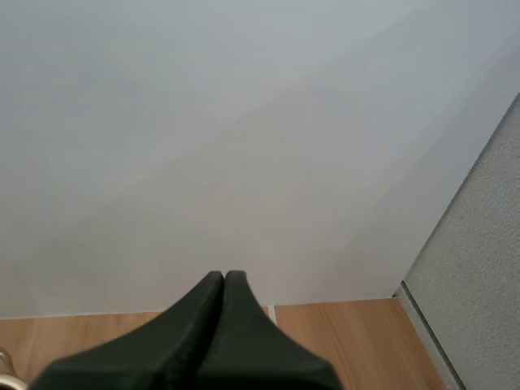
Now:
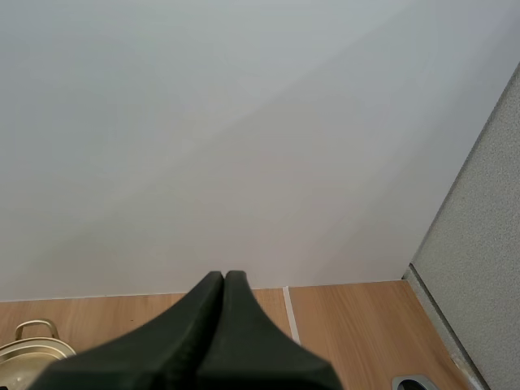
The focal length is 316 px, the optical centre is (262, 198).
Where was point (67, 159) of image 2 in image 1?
[25, 169]
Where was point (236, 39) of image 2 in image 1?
[220, 40]
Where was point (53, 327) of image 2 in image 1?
[6, 356]
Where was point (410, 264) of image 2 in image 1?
[402, 282]
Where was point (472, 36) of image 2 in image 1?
[481, 47]
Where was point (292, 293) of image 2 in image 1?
[278, 312]
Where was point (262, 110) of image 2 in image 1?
[249, 120]
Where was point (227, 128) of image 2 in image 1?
[208, 139]
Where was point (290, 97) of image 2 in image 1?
[280, 106]
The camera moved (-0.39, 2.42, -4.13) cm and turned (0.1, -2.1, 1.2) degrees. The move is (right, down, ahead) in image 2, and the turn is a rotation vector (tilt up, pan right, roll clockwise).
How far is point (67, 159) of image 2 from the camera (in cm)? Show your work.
In image 1: (25, 169)
Lens distortion: small
Corrected for the turn = (25, 169) rotated by (-0.1, 2.1, -1.2) degrees = (42, 175)
Disparity in x = 42 − 67 = -25 px
Pixels from centre = 42 − 262 = -220 px
Depth = (focal length × move right − pixels from centre × move ahead) / disparity = (316 × (-0.39) − (-220) × (-4.13)) / (-25) = (-123.24 − 908.6) / (-25) = -1031.84 / (-25) = 41.3 cm
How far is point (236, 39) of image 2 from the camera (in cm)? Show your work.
In image 1: (220, 40)
Lens distortion: small
Corrected for the turn = (220, 40) rotated by (-0.1, 2.1, -1.2) degrees = (228, 42)
Disparity in x = 228 − 236 = -8 px, too small to triangulate
Estimated depth ≈ 33.7 cm
